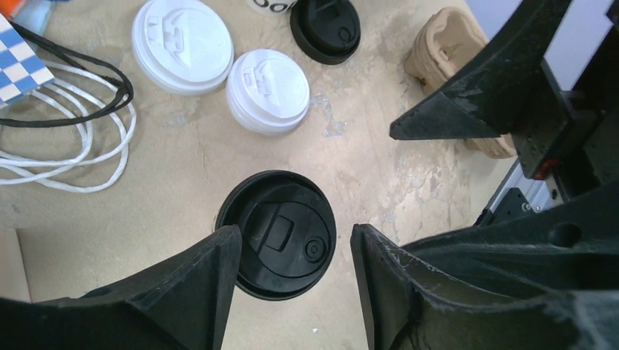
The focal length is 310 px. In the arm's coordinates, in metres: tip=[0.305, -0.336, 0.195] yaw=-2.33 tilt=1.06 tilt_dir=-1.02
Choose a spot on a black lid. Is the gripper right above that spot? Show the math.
Black lid: pixel (325, 27)
Going straight down, the gripper lands at: (264, 230)
Offset right in the image ~ 0.090 m
Offset up in the image ~ 0.228 m
Image right, in the arm's axes = (cos(yaw), sin(yaw)) = (cos(-2.33), sin(-2.33)) = (-0.688, -0.725)
Image up, in the arm's axes = (-sin(yaw), cos(yaw)) = (0.725, -0.688)
Move = offset right * image right + offset up * image up = 0.090 * (-0.688, -0.725) + 0.228 * (0.725, -0.688) = (0.103, -0.222) m
Goal = tip + move = (0.305, -0.336) + (0.103, -0.222) = (0.408, -0.558) m
Length of the move = sqrt(0.103**2 + (-0.222)**2) = 0.245 m
Lined up (within 0.02 m)? 0.245 >= 0.02, so no
